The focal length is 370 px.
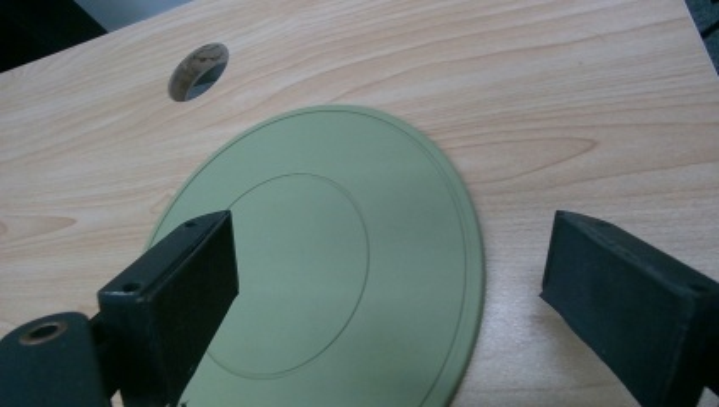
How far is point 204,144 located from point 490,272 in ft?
0.546

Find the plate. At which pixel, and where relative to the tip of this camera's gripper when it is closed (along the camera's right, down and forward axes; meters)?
(339, 185), offset (-0.017, -0.014, 0.042)

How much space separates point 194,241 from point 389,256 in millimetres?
73

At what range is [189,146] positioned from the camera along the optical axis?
0.697 feet

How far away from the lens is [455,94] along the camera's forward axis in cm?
15.9

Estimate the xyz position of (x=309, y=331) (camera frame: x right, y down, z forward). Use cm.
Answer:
(-1.8, 4.6, 13.2)

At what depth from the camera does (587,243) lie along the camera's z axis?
7.8 cm

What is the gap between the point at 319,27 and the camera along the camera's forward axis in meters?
0.214

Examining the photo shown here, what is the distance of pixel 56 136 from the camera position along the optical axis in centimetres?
28.0

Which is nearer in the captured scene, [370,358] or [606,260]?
[606,260]

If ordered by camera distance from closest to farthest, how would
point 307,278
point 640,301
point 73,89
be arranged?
point 640,301, point 307,278, point 73,89

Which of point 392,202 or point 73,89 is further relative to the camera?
point 73,89

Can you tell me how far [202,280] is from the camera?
0.254ft

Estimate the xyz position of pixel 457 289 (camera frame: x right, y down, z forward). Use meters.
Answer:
(0.032, 0.028, 0.120)

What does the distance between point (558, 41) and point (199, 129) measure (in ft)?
0.621

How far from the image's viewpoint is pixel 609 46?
142 millimetres

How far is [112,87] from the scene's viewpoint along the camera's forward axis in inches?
11.02

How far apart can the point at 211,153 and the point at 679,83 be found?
8.15 inches
